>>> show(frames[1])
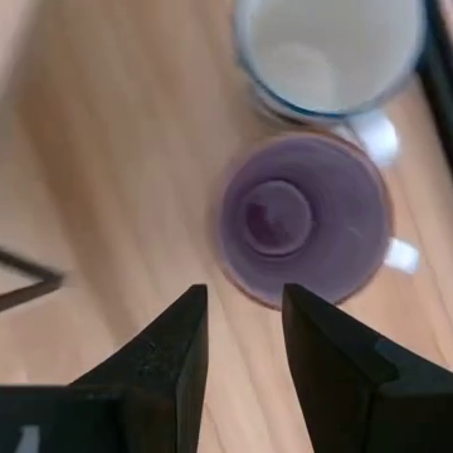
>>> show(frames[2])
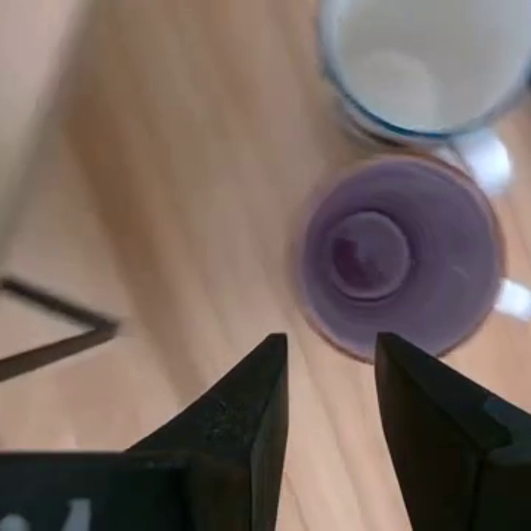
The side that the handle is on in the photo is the right.
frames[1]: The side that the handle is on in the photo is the right.
